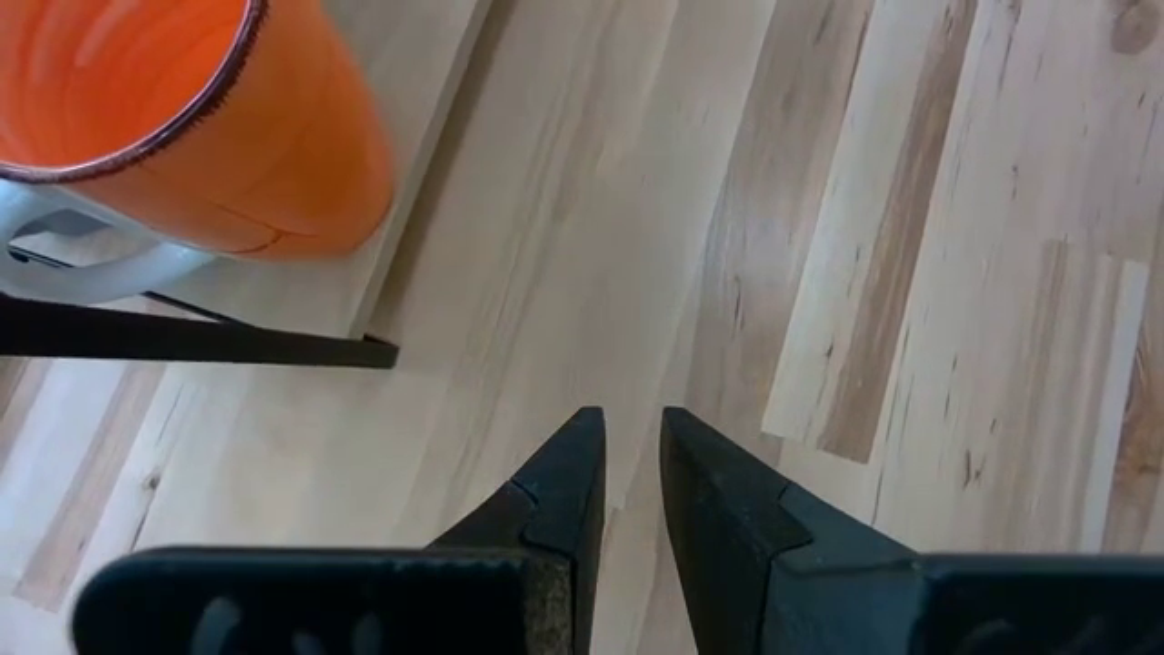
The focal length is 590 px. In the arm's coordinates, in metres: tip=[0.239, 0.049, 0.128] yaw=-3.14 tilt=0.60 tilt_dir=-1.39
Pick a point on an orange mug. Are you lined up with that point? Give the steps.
Orange mug: pixel (191, 130)
Where the gripper would land if lowered vertically: (651, 458)
Error right in the picture: about -0.094 m
Error up in the picture: about 0.064 m
Picture right, in the arm's axes = (cos(yaw), sin(yaw)) = (cos(-3.14), sin(-3.14)) = (-1.000, -0.002)
Picture up, in the arm's axes = (-sin(yaw), cos(yaw)) = (0.002, -1.000)
Move = error right * picture right + error up * picture up = -0.094 * (-1.000, -0.002) + 0.064 * (0.002, -1.000) = (0.094, -0.064) m
Goal = tip + move = (0.239, 0.049) + (0.094, -0.064) = (0.333, -0.015) m
Length of the move = sqrt(0.094^2 + (-0.064)^2) = 0.114 m
Lined up (within 0.02 m)? 0.114 >= 0.02, so no
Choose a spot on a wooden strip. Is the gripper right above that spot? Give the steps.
Wooden strip: pixel (830, 382)
Where the gripper would land if lowered vertically: (651, 458)
Error right in the picture: about 0.074 m
Error up in the picture: about 0.030 m
Picture right, in the arm's axes = (cos(yaw), sin(yaw)) = (cos(-3.14), sin(-3.14)) = (-1.000, -0.002)
Picture up, in the arm's axes = (-sin(yaw), cos(yaw)) = (0.002, -1.000)
Move = error right * picture right + error up * picture up = 0.074 * (-1.000, -0.002) + 0.030 * (0.002, -1.000) = (-0.074, -0.030) m
Goal = tip + move = (0.239, 0.049) + (-0.074, -0.030) = (0.165, 0.019) m
Length of the move = sqrt((-0.074)^2 + (-0.030)^2) = 0.080 m
Lined up (within 0.02 m)? 0.080 >= 0.02, so no
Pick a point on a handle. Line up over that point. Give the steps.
Handle: pixel (86, 284)
Where the gripper would land if lowered vertically: (651, 458)
Error right in the picture: about -0.174 m
Error up in the picture: about 0.050 m
Picture right, in the arm's axes = (cos(yaw), sin(yaw)) = (cos(-3.14), sin(-3.14)) = (-1.000, -0.002)
Picture up, in the arm's axes = (-sin(yaw), cos(yaw)) = (0.002, -1.000)
Move = error right * picture right + error up * picture up = -0.174 * (-1.000, -0.002) + 0.050 * (0.002, -1.000) = (0.174, -0.050) m
Goal = tip + move = (0.239, 0.049) + (0.174, -0.050) = (0.413, -0.001) m
Length of the move = sqrt(0.174^2 + (-0.050)^2) = 0.181 m
Lined up before the move (within 0.02 m)? 0.181 >= 0.02, so no
